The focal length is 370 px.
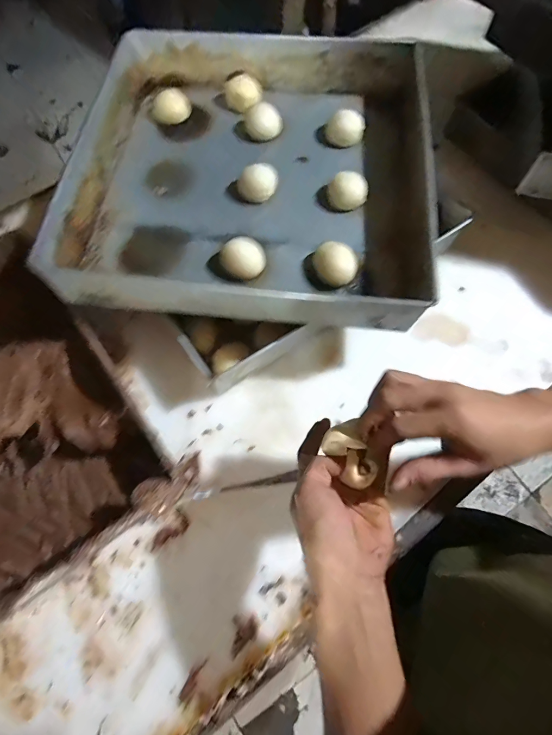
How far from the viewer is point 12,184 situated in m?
1.871

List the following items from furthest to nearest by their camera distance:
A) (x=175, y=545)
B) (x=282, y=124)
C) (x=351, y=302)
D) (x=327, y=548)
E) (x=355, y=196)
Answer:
(x=282, y=124)
(x=355, y=196)
(x=175, y=545)
(x=351, y=302)
(x=327, y=548)

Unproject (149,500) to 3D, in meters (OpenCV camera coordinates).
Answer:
(-0.122, 0.128, 0.354)

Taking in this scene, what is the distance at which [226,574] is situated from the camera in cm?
39.8

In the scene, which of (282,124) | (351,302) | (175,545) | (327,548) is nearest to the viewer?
(327,548)

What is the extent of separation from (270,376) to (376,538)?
25.4 centimetres

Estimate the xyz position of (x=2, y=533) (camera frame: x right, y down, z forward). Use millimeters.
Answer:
(-304, 185, 408)

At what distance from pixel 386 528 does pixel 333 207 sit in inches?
15.45

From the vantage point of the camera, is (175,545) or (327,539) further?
(175,545)

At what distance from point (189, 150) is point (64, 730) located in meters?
0.683

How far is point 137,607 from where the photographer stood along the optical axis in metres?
0.382

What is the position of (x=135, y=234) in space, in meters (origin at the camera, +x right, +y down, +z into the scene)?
(-0.177, -0.168, 0.464)

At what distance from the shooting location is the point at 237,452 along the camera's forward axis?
449 millimetres

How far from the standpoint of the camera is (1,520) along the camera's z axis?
416mm

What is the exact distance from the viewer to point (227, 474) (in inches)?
17.19

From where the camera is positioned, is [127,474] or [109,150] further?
[109,150]

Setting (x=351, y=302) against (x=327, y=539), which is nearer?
(x=327, y=539)

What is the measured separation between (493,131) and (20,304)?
0.745 meters

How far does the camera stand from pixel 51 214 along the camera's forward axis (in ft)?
1.308

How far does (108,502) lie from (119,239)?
0.323 meters

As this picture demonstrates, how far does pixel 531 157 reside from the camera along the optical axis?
0.529 metres

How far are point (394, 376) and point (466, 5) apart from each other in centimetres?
91.8

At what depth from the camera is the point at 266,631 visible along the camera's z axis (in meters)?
0.377
